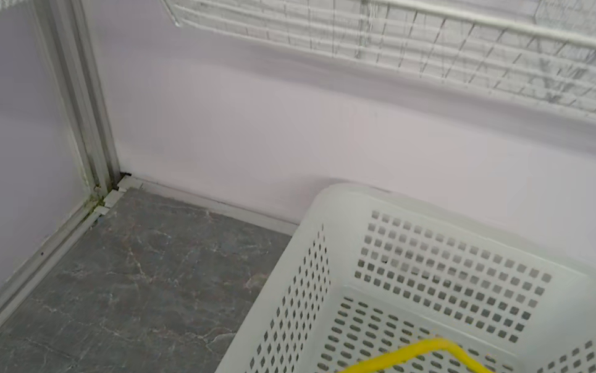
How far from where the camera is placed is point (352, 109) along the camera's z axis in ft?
1.38

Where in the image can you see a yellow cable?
(435, 342)

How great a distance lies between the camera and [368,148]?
1.446ft

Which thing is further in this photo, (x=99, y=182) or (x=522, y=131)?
(x=99, y=182)

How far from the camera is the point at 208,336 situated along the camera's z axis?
0.39 metres

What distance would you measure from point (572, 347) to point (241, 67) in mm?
382

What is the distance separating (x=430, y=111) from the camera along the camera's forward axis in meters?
0.40

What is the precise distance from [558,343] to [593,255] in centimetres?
12.6

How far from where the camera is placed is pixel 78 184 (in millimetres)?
538

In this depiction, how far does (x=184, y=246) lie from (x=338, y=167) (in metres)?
0.19

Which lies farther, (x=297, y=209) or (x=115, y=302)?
(x=297, y=209)

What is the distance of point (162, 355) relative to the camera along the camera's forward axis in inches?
14.84

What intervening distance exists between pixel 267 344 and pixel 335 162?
0.704 feet

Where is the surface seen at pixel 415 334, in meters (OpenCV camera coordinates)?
(0.115, 0.134, 0.406)

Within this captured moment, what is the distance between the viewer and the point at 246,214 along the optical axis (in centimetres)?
51.4

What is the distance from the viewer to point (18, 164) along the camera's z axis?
44.4cm

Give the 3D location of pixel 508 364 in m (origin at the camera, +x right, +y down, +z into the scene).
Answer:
(0.198, 0.156, 0.392)

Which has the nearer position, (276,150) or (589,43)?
(589,43)
